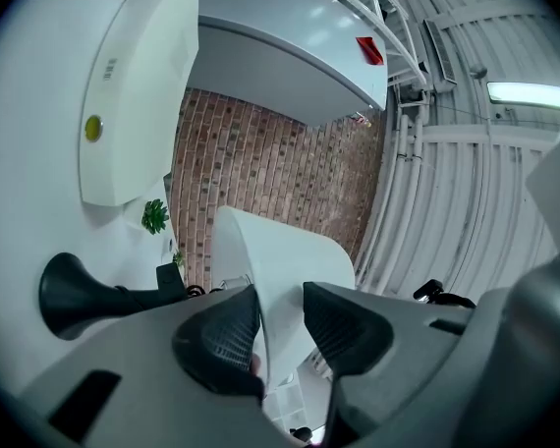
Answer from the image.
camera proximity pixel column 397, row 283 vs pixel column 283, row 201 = pixel column 283, row 201
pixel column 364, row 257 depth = 1.6 m
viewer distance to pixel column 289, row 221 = 1.2 m
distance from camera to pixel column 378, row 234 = 1.5 m
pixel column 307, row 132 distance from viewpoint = 1.0 m
